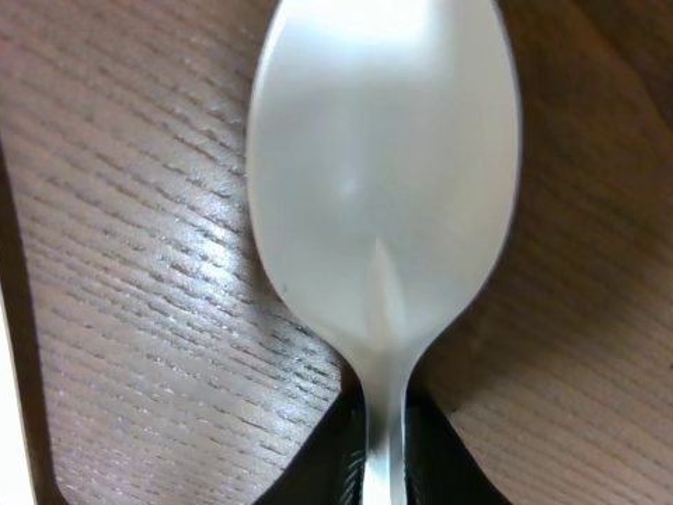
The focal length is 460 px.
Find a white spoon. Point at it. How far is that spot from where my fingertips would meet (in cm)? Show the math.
Where the fingertips would meet: pixel (375, 414), depth ≈ 9.5 cm
White spoon: pixel (383, 121), depth ≈ 6.8 cm
Forward = object depth − fingertip depth = 6.8 − 9.5 = -2.7 cm
Right of the fingertips ≈ 0.1 cm
Down from the fingertips ≈ -5.3 cm
Straight-line distance = √(forward² + right² + down²) = √((-2.7)² + 0.1² + (-5.3)²) = 5.9 cm
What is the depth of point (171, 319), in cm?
8.6
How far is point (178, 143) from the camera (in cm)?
7.2
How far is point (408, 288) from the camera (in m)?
0.079
